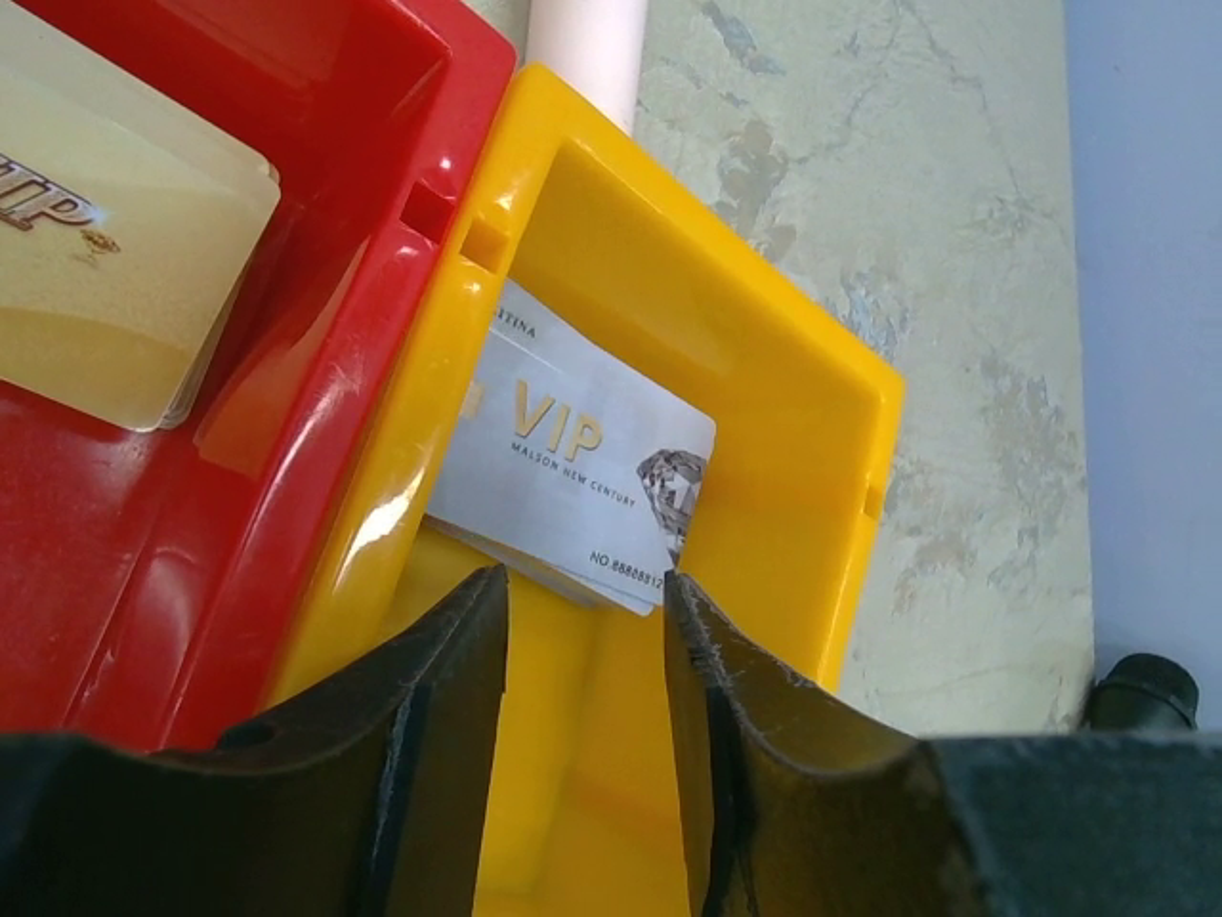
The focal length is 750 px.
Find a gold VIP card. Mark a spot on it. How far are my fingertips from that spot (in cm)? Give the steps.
Where the fingertips would meet: at (582, 587), depth ≈ 14.8 cm
Gold VIP card: at (138, 209), depth ≈ 12.6 cm
Forward = object depth − fingertip depth = 12.6 − 14.8 = -2.2 cm
Right of the fingertips ≈ -7.5 cm
Down from the fingertips ≈ -6.8 cm
Straight-line distance = √(forward² + right² + down²) = √((-2.2)² + (-7.5)² + (-6.8)²) = 10.4 cm
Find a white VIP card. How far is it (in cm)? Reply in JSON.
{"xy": [575, 459], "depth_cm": 18.1}
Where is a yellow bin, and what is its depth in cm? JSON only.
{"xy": [569, 214], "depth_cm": 14.0}
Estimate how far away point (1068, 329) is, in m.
0.43
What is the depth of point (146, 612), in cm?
13.1
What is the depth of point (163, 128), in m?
0.13
